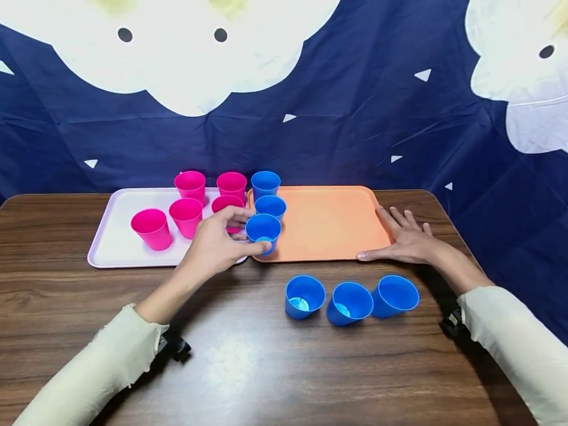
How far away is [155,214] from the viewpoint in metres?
0.487

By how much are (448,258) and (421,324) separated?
141 millimetres

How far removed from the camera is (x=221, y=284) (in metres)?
0.507

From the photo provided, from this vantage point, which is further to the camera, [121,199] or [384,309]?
[121,199]

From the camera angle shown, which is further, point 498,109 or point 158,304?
point 498,109

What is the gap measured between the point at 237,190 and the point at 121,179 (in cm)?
26.5

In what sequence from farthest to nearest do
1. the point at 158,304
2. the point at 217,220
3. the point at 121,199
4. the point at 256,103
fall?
the point at 121,199, the point at 256,103, the point at 217,220, the point at 158,304

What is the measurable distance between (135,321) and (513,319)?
485 mm

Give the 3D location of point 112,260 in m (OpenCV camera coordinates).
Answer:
(-0.326, 0.101, 0.505)

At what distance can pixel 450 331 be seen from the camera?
0.484 m

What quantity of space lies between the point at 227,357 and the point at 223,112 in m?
0.461

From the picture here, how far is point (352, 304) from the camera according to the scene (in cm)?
49.0

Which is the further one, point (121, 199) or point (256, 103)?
point (121, 199)

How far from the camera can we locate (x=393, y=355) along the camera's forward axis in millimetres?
473

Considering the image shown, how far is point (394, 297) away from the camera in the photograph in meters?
0.457

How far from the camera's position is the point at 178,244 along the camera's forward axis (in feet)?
1.805

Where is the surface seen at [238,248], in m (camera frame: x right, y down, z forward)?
(-0.069, 0.058, 0.411)

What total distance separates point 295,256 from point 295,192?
0.198 meters

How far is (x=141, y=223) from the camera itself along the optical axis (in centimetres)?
47.6

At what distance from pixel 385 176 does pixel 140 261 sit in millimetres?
581

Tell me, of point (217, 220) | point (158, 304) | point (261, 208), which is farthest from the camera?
point (261, 208)

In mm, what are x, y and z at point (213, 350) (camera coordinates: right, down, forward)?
(-114, 244, 440)

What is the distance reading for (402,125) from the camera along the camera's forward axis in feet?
1.853
